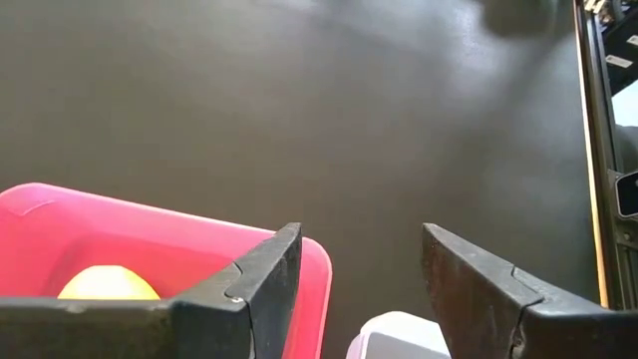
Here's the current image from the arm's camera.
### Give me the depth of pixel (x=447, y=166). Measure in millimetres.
Maybe 313 mm.

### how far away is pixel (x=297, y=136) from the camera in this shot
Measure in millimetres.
I'd estimate 299 mm.

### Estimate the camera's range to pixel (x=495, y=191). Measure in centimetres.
Roughly 31.1 cm.

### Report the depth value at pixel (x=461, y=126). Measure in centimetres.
It's about 33.6 cm away.

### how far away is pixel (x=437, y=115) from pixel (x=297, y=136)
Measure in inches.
That's roughly 5.9 in.

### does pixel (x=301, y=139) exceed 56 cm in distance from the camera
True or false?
False

